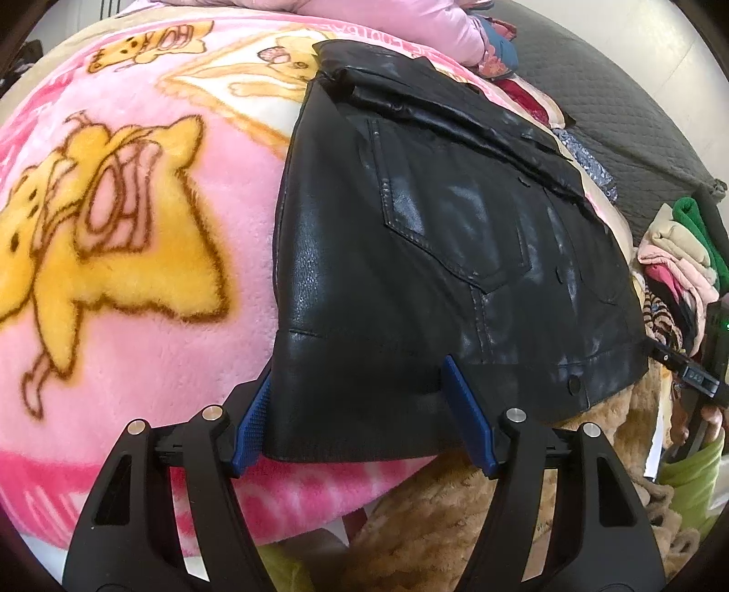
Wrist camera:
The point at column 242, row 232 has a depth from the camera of 119 millimeters.
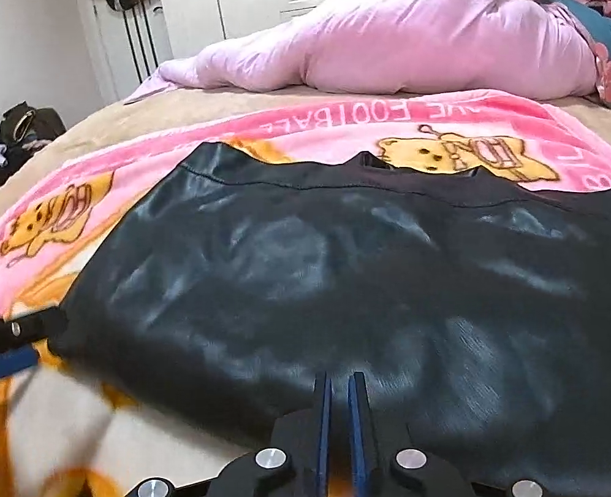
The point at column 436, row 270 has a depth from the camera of 203 millimeters.
